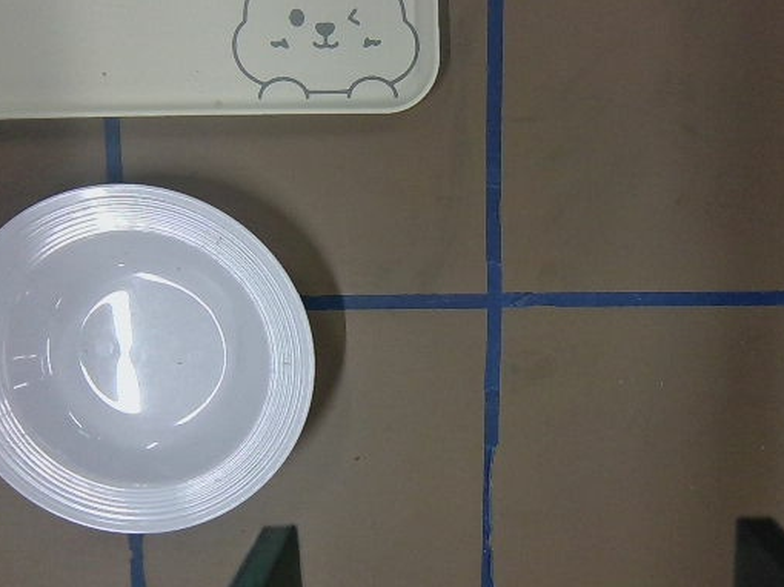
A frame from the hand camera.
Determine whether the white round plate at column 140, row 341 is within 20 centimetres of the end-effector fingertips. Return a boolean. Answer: False
